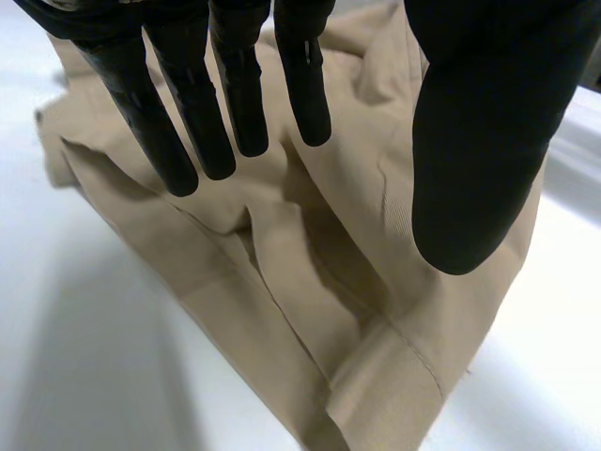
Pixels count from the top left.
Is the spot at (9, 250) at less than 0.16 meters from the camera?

nope

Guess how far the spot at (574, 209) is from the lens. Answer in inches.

Estimated at 17.1 inches.

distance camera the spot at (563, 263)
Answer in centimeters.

The spot at (563, 263) sits about 39.4 centimeters away.

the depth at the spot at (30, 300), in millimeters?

332 millimeters.

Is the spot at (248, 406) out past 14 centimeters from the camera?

yep

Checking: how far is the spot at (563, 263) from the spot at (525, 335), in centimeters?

Roughly 10.5 centimeters in a straight line.

